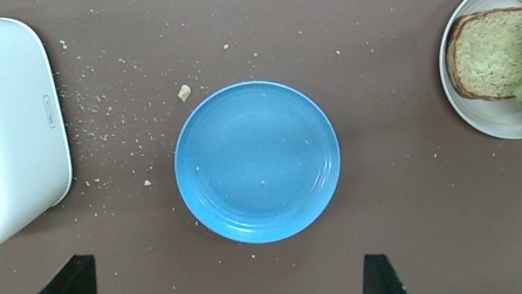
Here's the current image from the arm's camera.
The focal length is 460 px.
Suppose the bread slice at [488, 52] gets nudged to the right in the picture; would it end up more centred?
no
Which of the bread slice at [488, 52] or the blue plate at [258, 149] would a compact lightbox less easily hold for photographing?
the blue plate
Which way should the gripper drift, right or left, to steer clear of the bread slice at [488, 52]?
left
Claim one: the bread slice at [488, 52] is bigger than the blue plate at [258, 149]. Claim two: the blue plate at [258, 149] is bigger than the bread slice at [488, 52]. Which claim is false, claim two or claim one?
claim one
